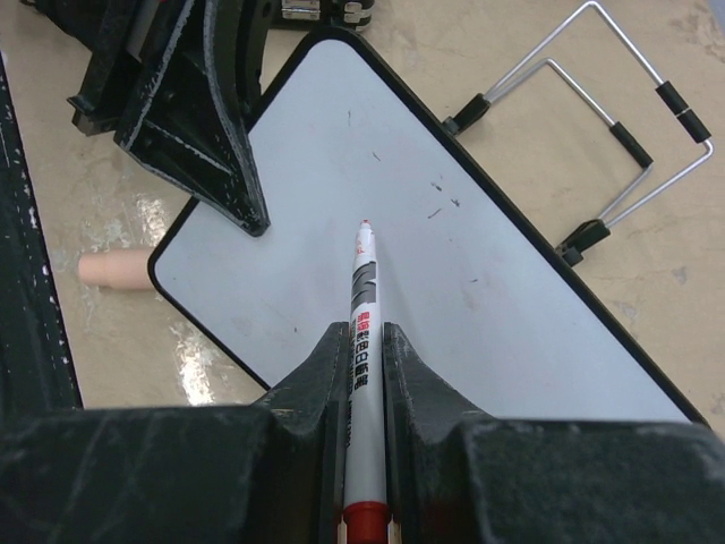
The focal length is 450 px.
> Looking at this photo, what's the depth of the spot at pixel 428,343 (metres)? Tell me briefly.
Along the camera's viewing axis, the spot at pixel 428,343 is 0.246 meters out.
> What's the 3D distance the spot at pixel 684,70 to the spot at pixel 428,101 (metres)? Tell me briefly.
Straight-line distance, the spot at pixel 684,70 to the spot at pixel 428,101: 0.288 meters.
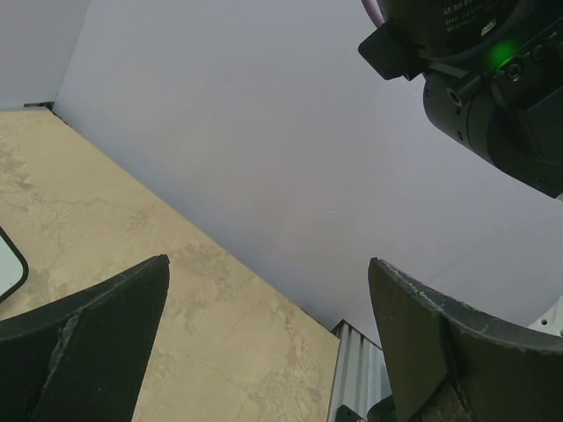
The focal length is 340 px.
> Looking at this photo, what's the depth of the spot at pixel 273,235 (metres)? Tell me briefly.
Along the camera's viewing axis, the spot at pixel 273,235 is 0.655 meters out.
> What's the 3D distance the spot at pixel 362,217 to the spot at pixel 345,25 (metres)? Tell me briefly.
Straight-line distance, the spot at pixel 362,217 to the spot at pixel 345,25: 0.310 meters.
